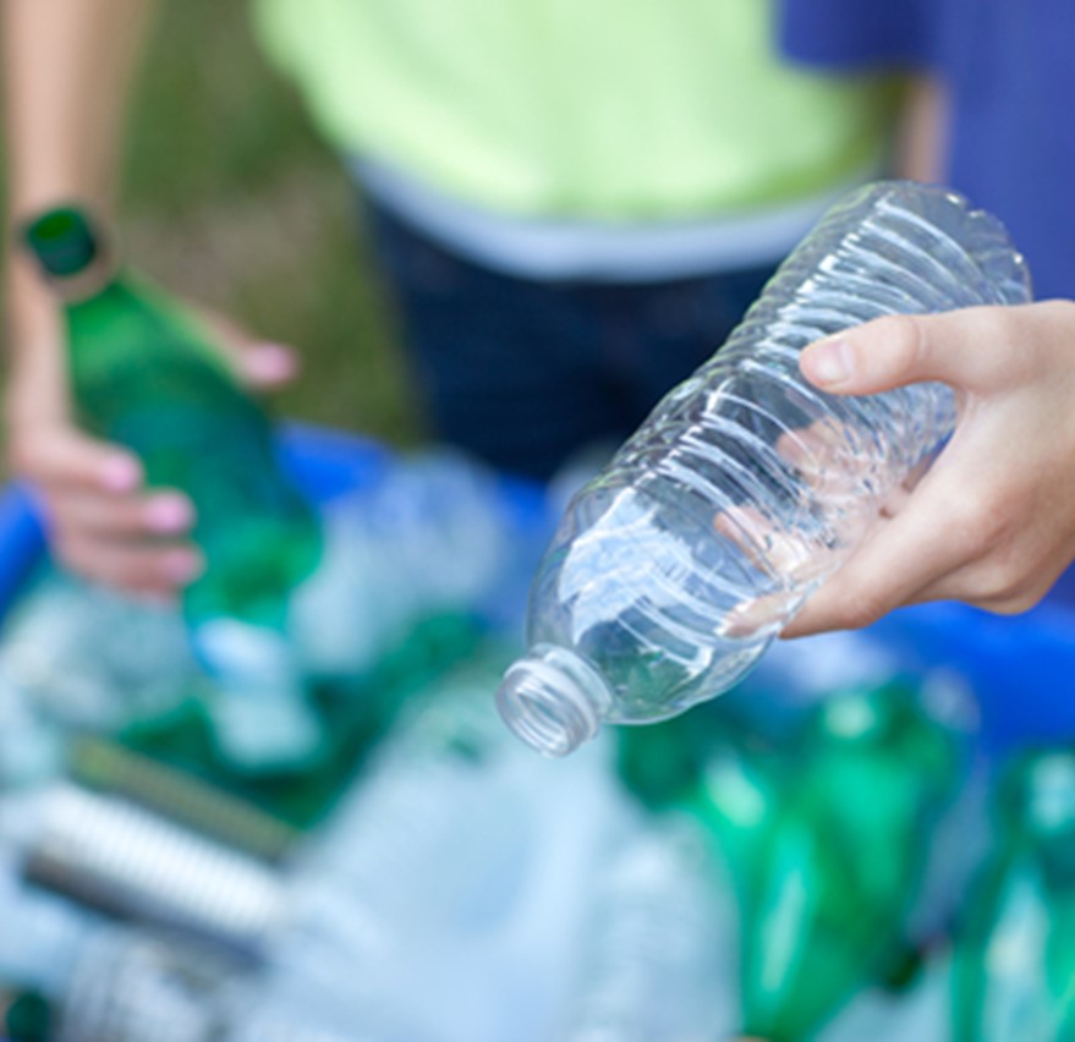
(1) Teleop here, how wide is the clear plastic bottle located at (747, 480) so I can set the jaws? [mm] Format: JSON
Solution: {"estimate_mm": 66}
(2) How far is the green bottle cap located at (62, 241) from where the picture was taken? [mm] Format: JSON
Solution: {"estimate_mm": 853}
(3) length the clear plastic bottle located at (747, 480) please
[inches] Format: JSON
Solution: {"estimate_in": 7.6}
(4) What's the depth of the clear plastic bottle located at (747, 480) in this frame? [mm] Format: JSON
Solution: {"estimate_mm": 639}
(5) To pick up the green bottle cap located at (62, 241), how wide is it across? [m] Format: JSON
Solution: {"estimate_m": 0.027}
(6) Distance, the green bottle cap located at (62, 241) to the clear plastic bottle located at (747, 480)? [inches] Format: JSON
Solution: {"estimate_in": 13.0}
